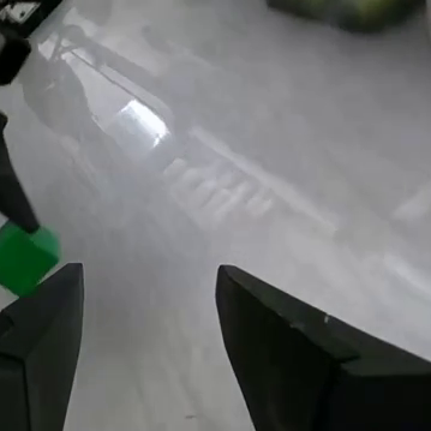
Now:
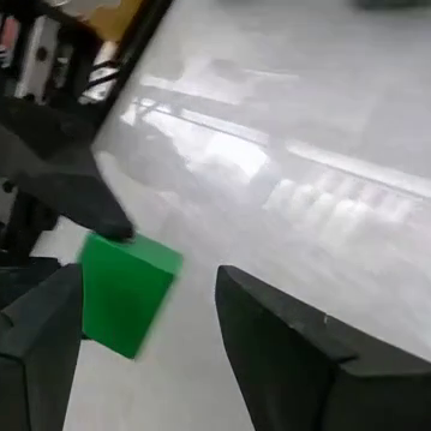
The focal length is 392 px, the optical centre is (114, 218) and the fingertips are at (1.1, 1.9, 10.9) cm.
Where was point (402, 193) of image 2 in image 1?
[271, 193]
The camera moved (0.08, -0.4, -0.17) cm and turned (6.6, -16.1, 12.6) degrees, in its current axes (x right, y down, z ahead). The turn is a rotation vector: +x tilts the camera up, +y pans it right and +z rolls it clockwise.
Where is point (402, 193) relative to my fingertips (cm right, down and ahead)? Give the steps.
Same point in image 1: (271, 193)
Lens distortion: small
Corrected for the turn = (271, 193) rotated by (-6.6, 16.1, -12.6) degrees = (411, 185)
Parallax in x = 411 - 402 = 9 px, too small to triangulate
Depth by eye ≈ 22.1 cm
Right of the camera ≈ 16.4 cm
Down from the camera ≈ -1.4 cm
Offset = (right, down, depth) - fingertips = (16.4, -1.4, 22.1) - (1.1, 1.9, 10.9) = (15.3, -3.3, 11.2) cm
Between the fingers? no
